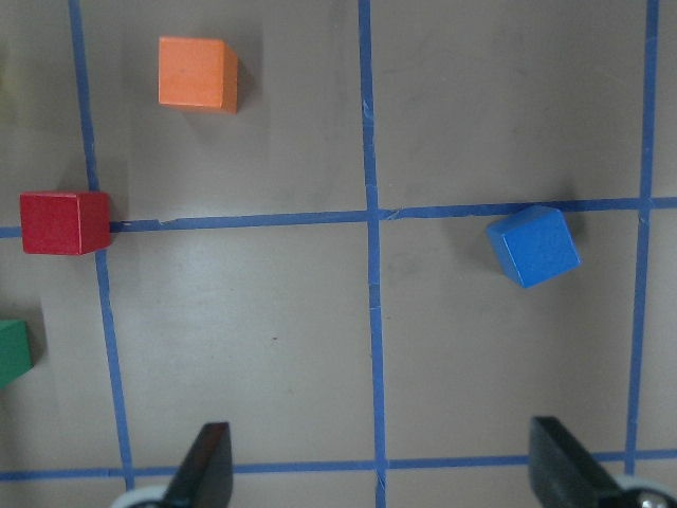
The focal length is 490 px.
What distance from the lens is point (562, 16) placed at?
15.91 inches

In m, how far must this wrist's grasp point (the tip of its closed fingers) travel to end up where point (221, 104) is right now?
0.294

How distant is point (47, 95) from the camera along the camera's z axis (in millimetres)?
423

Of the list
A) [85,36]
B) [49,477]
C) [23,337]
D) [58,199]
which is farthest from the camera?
[49,477]

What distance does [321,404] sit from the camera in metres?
0.465

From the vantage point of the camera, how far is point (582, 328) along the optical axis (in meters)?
0.448

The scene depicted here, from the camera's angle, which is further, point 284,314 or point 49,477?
point 49,477

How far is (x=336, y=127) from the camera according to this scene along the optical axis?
423 mm

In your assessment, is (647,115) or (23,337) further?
(23,337)

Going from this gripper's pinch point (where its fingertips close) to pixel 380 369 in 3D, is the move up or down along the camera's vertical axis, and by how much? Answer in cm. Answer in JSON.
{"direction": "down", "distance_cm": 5.0}

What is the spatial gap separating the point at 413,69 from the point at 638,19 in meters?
0.189

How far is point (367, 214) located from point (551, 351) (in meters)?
0.212

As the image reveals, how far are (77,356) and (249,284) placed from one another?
0.585ft

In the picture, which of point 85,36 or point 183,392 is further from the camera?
point 183,392

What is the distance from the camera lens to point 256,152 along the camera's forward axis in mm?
427

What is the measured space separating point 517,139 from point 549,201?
0.061m

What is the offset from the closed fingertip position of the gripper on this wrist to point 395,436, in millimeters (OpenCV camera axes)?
(40, 116, 309)

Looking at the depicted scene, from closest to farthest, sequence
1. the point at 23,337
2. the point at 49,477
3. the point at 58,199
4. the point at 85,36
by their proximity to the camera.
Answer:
the point at 58,199 < the point at 85,36 < the point at 23,337 < the point at 49,477

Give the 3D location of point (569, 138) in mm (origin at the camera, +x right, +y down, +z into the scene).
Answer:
(196, -99, 420)

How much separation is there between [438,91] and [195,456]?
367 mm

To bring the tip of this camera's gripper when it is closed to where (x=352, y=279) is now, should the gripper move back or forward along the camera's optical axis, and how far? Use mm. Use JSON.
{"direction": "forward", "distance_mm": 284}

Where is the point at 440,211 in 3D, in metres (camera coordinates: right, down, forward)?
(0.088, -0.038, 0.433)

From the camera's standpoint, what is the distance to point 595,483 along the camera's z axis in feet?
0.361

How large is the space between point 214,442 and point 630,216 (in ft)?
1.390

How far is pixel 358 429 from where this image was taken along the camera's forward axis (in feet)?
1.536

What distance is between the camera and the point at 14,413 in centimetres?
47.2

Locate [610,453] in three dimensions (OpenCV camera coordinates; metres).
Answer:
(0.258, 0.191, 0.468)
